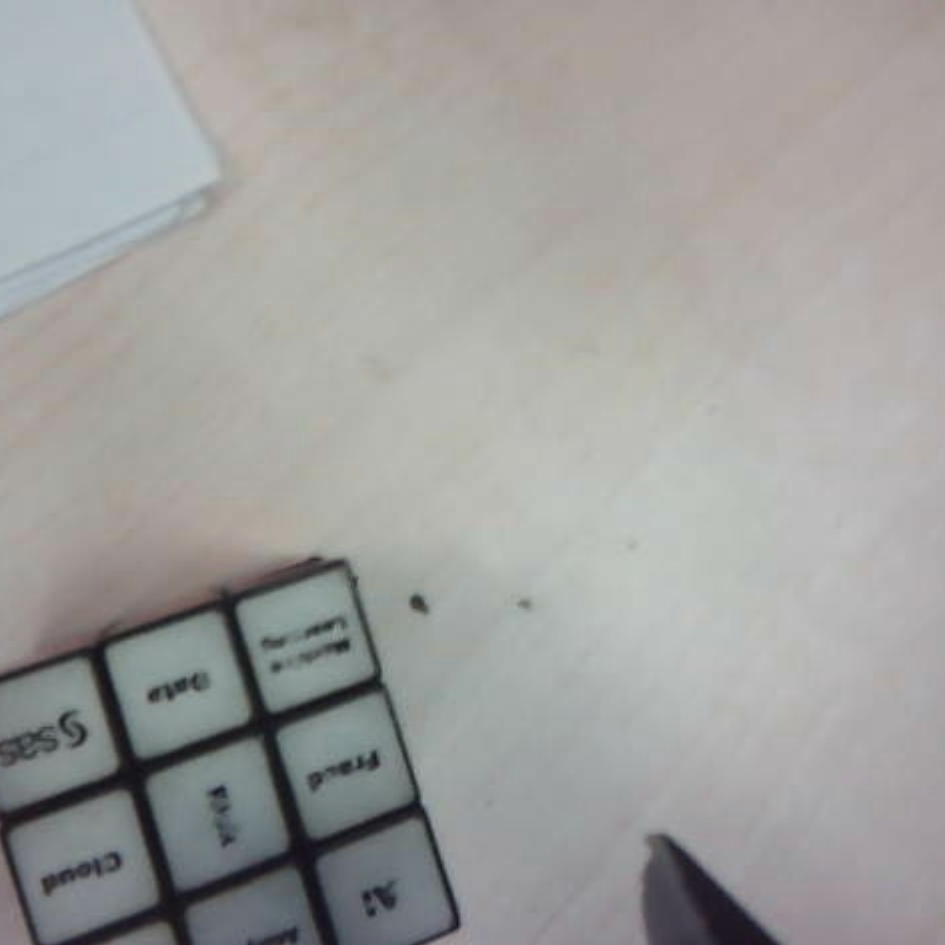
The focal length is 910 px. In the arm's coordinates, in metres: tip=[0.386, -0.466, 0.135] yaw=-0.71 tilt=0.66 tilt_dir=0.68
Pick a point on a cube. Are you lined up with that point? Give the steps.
Cube: pixel (279, 879)
Where the gripper would land, going straight down: (275, 780)
Gap right in the picture ≈ 0.001 m
Gap up in the picture ≈ -0.014 m
Picture right, in the arm's axes = (cos(yaw), sin(yaw)) = (cos(-0.71), sin(-0.71)) = (0.758, -0.652)
Picture up, in the arm's axes = (-sin(yaw), cos(yaw)) = (0.652, 0.758)
Move = gap right × picture right + gap up × picture up = 0.001 × (0.758, -0.652) + (-0.014) × (0.652, 0.758) = (-0.008, -0.011) m
New position = tip + move = (0.386, -0.466) + (-0.008, -0.011) = (0.378, -0.477) m
Length of the move = √((-0.008)² + (-0.011)²) = 0.014 m
Lined up (within 0.02 m)? 0.014 < 0.02, so yes
